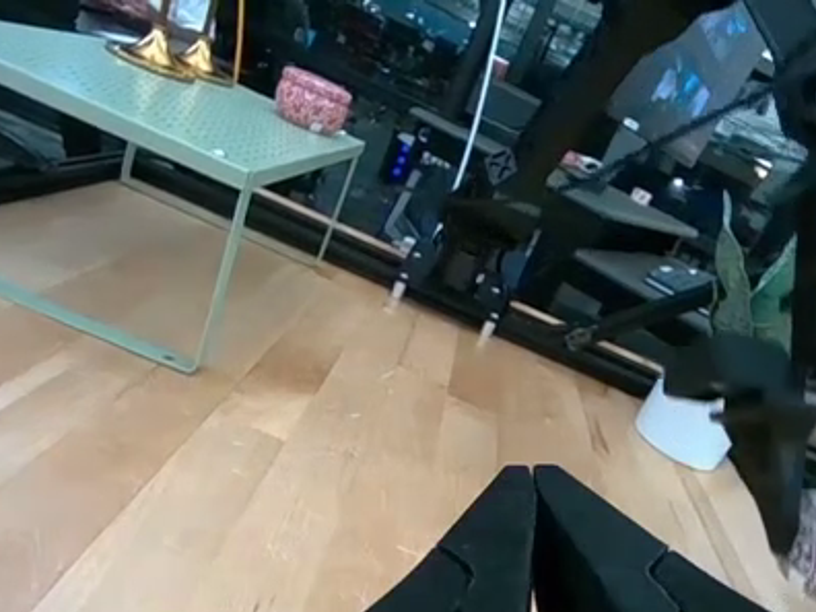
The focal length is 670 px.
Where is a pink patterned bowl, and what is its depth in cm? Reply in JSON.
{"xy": [316, 99], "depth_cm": 56.7}
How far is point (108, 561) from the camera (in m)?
0.275
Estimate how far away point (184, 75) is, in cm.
54.0
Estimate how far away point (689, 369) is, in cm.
33.6
